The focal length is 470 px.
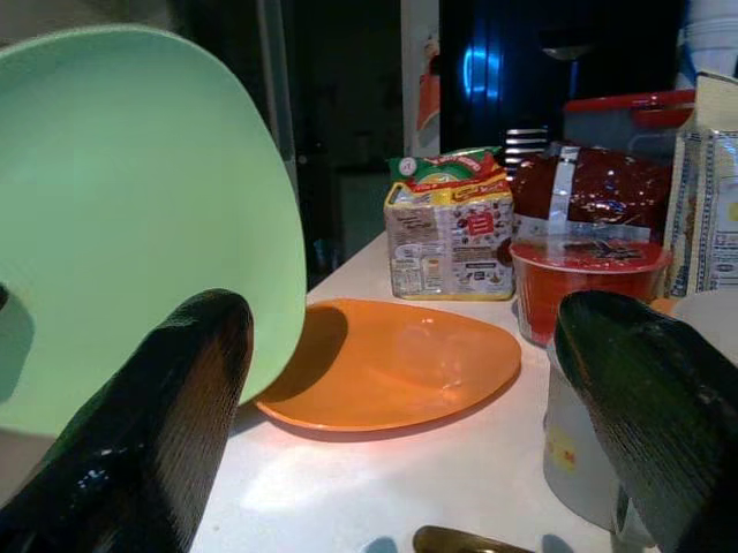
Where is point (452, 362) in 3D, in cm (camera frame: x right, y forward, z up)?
(7.0, 38.2, -7.5)

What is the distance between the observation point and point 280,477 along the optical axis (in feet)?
0.900

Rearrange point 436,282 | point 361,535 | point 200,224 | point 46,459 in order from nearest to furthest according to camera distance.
1. point 46,459
2. point 361,535
3. point 200,224
4. point 436,282

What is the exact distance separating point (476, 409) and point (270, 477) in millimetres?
147

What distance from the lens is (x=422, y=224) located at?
0.521 m

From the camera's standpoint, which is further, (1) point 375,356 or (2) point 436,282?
(2) point 436,282

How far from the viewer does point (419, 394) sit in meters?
0.344

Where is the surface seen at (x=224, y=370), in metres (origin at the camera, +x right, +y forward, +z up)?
(-0.026, 0.083, -0.018)

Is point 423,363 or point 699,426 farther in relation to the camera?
point 423,363

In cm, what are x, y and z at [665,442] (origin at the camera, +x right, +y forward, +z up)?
(4.3, 6.7, -2.5)

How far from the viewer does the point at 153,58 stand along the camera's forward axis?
275 mm

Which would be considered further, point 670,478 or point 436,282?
point 436,282

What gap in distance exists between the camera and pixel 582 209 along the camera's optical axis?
18.22 inches

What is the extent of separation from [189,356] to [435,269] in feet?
1.547

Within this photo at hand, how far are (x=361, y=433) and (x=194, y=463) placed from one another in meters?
0.255

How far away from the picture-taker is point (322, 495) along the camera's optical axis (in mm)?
258

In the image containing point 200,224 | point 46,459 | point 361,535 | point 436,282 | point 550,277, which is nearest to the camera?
point 46,459

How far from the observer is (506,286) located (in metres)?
0.519

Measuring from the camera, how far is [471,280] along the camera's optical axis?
0.524 meters

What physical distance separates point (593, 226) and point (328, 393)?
0.308 m

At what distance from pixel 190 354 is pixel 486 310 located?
46.2cm

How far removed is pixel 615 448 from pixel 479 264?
44.3 centimetres

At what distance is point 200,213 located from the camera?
1.030 feet
